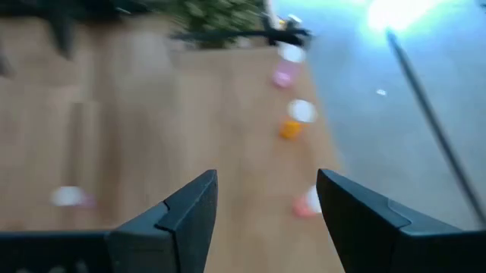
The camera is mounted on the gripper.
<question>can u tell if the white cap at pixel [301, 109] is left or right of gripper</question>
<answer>right</answer>
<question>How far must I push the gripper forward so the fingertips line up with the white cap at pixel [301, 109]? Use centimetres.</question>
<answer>16.6 cm</answer>
